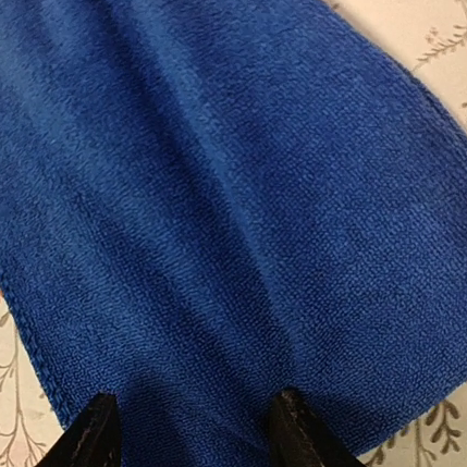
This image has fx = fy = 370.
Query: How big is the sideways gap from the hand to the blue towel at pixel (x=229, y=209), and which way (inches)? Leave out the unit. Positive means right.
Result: 0.3
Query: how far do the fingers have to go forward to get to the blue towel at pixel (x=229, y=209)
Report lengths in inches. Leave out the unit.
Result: 0.9
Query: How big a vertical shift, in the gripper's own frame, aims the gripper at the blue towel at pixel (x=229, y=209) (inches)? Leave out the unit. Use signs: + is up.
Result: 1.9
